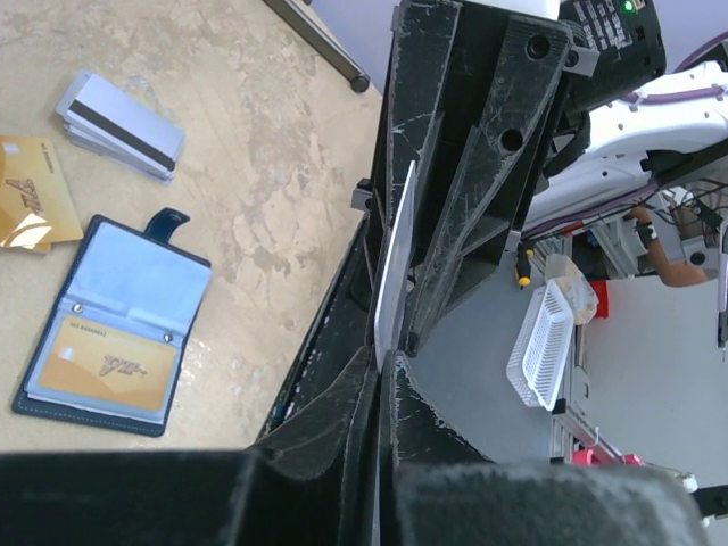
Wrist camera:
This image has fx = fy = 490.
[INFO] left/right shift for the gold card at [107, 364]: left by 0.218 m
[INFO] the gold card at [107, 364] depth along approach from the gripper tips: 0.114 m
